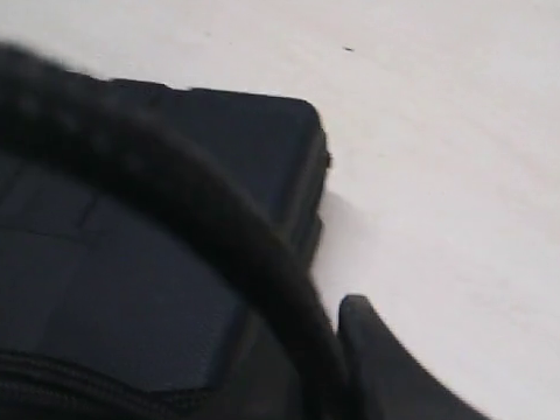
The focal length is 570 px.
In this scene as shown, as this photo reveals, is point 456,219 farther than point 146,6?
No

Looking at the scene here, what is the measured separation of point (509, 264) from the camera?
252mm

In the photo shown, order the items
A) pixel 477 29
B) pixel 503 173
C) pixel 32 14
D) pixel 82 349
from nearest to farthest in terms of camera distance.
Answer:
pixel 82 349
pixel 503 173
pixel 477 29
pixel 32 14

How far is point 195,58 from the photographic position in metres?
0.366

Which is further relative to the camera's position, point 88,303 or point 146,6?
point 146,6

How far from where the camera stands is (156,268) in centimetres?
21.0

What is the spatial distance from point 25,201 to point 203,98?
0.269ft

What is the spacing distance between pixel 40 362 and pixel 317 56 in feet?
0.783

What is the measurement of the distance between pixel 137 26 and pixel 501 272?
0.284m

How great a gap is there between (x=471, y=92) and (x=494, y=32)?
0.186 ft

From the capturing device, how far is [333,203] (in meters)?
0.284

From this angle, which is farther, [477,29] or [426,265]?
[477,29]

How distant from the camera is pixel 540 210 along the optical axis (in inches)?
10.49

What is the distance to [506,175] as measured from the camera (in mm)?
281

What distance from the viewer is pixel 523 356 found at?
22.7 cm

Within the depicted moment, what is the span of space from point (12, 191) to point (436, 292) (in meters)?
0.180

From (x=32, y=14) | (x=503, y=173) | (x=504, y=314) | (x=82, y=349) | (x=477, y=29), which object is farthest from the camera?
(x=32, y=14)

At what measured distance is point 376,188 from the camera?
0.286 m

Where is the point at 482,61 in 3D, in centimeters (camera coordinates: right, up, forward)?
(11.8, 8.7, 33.2)

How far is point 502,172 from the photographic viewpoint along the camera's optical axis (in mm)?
283

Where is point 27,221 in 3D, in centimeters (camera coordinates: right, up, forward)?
(-9.8, -0.4, 22.8)

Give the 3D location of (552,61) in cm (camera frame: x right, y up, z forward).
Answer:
(15.6, 8.5, 32.5)

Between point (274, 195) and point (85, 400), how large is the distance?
9.2cm
